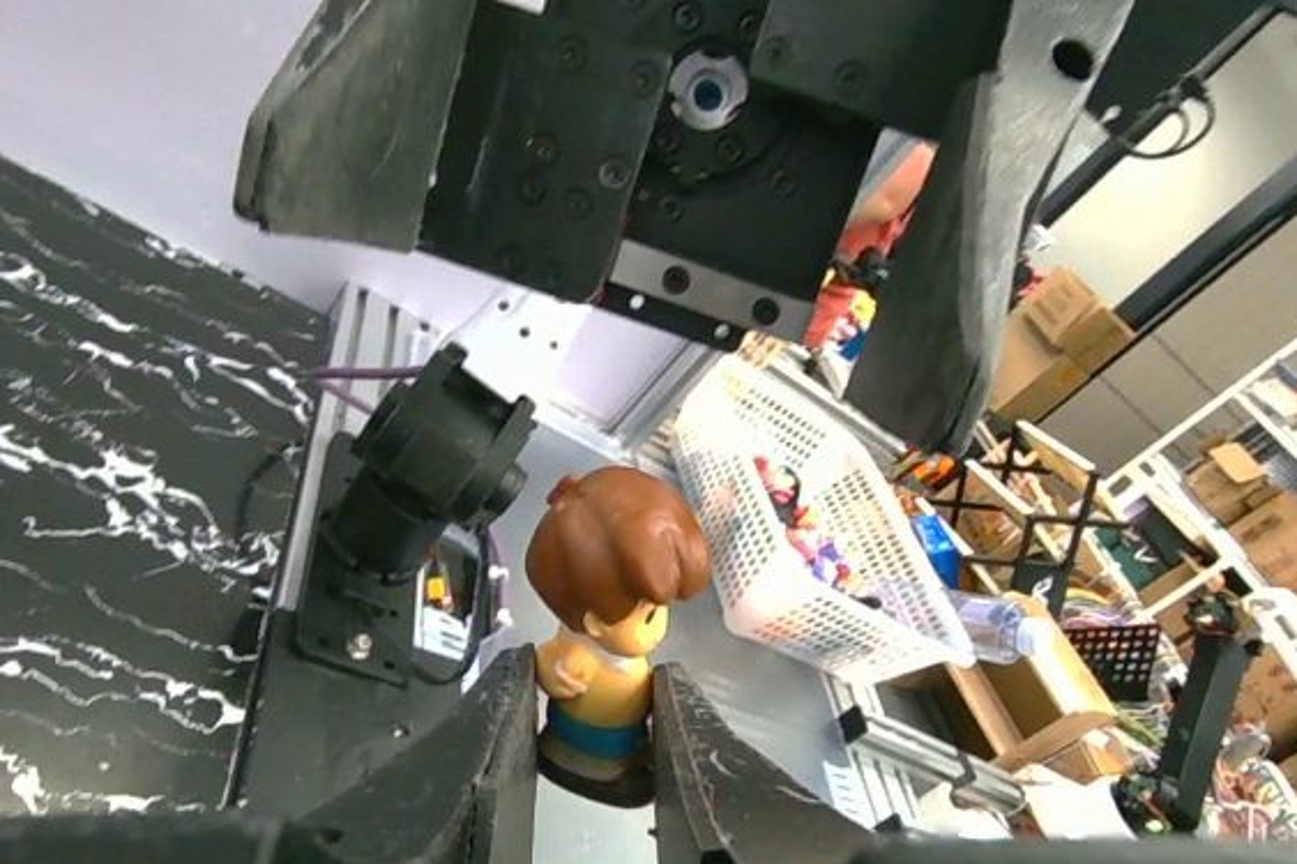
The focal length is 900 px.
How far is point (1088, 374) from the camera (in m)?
3.905
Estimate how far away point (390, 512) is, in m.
0.514
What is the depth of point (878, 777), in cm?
79.4
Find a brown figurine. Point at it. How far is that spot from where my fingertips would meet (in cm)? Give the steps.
Where the fingertips would meet: at (599, 678), depth ≈ 14.9 cm
Brown figurine: at (616, 551), depth ≈ 12.0 cm
Ahead = object depth − fingertip depth = 12.0 − 14.9 = -2.9 cm
Right of the fingertips ≈ 0.3 cm
Down from the fingertips ≈ -2.1 cm
Distance = √(ahead² + right² + down²) = √((-2.9)² + 0.3² + (-2.1)²) = 3.6 cm
